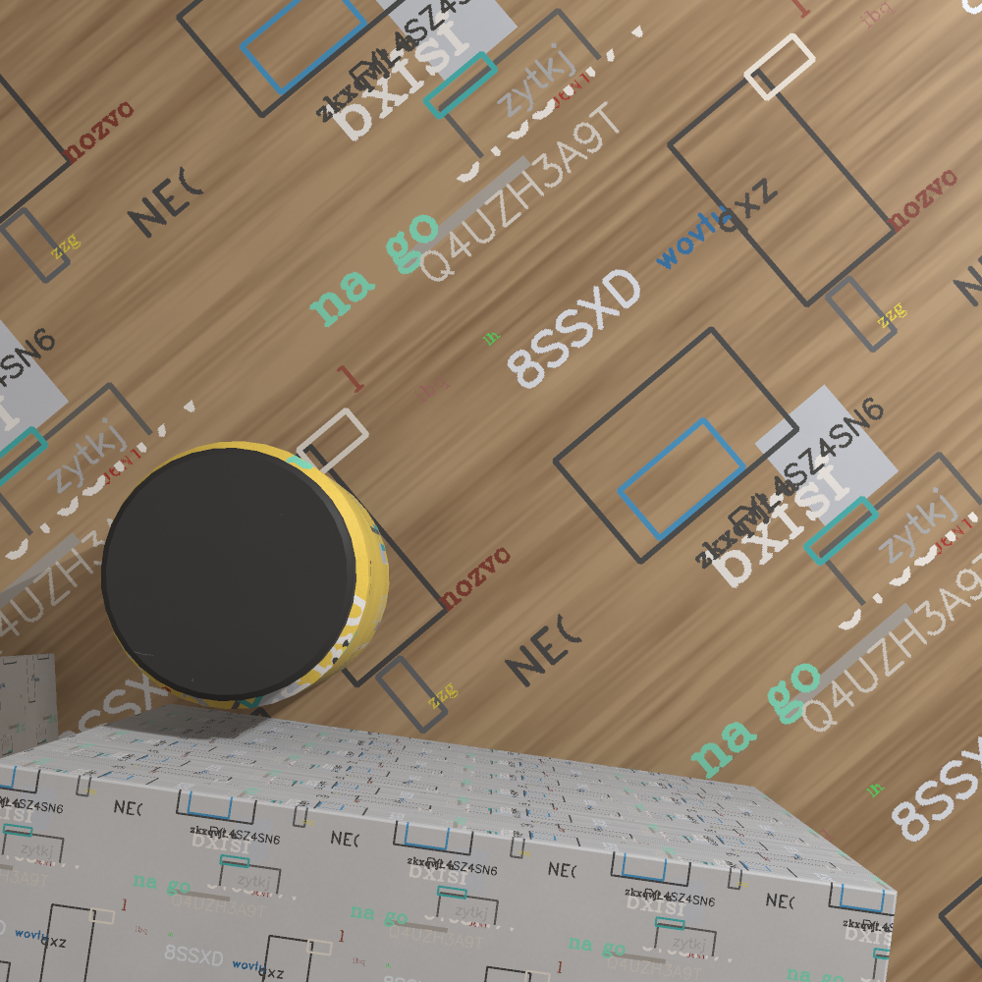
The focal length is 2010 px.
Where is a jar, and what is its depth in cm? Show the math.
Position in the image: (242, 575)
Edges: (158, 683), (323, 473)
Apparent span = √((323 − 158)² + (683 − 473)²) = 267 px
Real span ≈ 8.4 cm
Distance from the camera = focal length × real span / apparent span = 2010 × 8.4 / 267 = 63.2 cm
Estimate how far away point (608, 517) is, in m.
0.774
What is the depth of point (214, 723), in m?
0.707
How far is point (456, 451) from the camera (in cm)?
77.5
